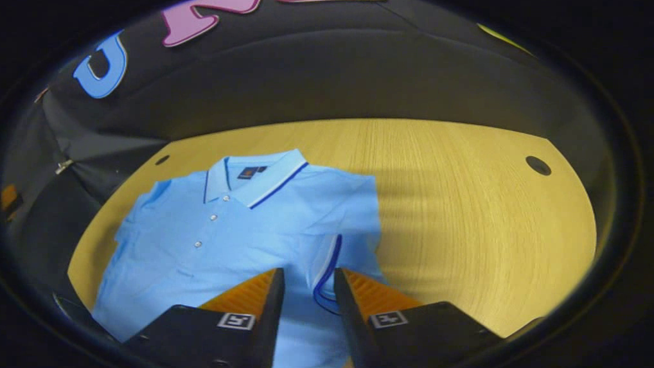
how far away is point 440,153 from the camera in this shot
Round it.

31 centimetres

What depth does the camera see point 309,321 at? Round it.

14 centimetres

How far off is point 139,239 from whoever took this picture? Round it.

23 centimetres

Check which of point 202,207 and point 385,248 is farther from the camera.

point 202,207

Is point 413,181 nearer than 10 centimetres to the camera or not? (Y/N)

N

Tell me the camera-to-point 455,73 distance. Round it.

27 centimetres

